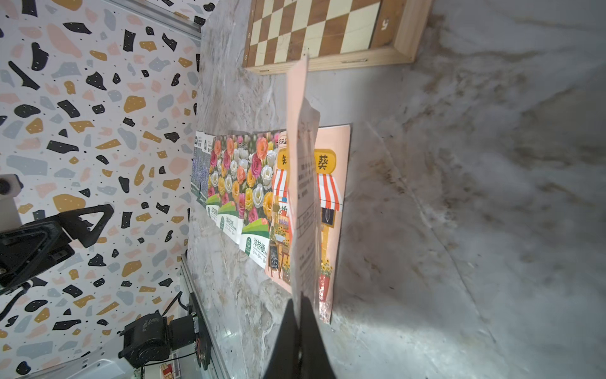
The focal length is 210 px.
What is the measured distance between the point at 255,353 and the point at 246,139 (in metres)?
0.302

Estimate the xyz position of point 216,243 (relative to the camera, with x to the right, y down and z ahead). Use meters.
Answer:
(-0.181, 0.115, 0.469)

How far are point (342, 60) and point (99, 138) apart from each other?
30.00 inches

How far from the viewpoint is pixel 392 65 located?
0.511 feet

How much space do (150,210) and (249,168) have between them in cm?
58.1

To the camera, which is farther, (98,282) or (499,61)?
(98,282)

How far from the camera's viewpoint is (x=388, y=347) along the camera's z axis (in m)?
0.152

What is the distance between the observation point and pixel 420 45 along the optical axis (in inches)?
5.54

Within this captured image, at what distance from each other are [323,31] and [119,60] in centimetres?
72.6

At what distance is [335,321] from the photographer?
0.192 m

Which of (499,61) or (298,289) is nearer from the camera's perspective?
(298,289)

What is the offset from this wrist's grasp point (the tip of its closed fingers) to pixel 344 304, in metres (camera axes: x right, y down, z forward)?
(0.039, 0.043, 0.088)

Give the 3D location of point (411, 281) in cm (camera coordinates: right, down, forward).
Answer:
(7.5, 5.8, 14.1)

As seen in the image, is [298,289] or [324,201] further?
[324,201]

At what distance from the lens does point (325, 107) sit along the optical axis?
21.0 centimetres

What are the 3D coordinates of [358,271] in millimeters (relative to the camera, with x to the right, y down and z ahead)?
(49, 63, 174)

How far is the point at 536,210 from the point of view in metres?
0.098

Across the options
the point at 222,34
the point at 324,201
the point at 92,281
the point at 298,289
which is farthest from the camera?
the point at 92,281

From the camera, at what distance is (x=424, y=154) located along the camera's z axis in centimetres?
13.7

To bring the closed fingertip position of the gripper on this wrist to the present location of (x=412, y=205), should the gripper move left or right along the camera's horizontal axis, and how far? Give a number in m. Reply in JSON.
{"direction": "right", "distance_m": 0.076}

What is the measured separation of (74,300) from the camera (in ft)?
2.126

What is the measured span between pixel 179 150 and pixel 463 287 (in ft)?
2.686

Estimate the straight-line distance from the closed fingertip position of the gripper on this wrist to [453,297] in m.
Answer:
0.093

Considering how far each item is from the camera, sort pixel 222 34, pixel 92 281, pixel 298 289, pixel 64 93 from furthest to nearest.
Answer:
pixel 92 281, pixel 64 93, pixel 222 34, pixel 298 289

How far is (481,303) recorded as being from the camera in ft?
0.369

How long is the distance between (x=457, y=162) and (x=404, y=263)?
0.225 feet

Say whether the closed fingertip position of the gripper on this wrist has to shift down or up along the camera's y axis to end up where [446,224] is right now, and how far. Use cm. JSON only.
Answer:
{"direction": "up", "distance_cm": 3.1}
